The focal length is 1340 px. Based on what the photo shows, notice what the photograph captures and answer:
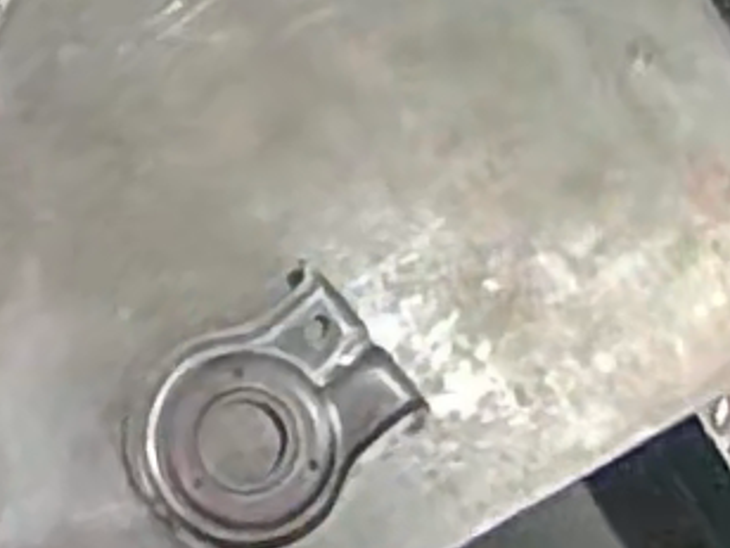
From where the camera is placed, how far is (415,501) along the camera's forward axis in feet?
2.039

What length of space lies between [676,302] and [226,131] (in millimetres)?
225

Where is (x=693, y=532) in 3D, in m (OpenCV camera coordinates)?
(0.320, 0.255, 1.350)

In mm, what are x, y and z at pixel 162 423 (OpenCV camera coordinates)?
(-93, 68, 607)

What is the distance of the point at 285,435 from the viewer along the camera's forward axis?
1.985ft

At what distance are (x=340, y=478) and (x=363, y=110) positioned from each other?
0.575ft

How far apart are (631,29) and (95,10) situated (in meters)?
0.254

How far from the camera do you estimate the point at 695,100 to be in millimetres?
651

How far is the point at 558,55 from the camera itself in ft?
2.149

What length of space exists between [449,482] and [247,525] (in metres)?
0.097

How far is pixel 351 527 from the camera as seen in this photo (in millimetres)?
612

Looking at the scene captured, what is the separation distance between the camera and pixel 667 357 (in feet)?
2.079

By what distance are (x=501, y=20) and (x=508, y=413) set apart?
18.7cm

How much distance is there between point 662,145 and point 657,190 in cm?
2.1

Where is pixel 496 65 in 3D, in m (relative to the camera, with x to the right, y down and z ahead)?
(0.062, -0.099, 0.655)

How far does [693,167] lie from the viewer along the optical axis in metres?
0.648

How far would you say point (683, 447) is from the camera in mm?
1361

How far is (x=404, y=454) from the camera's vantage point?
0.623 m
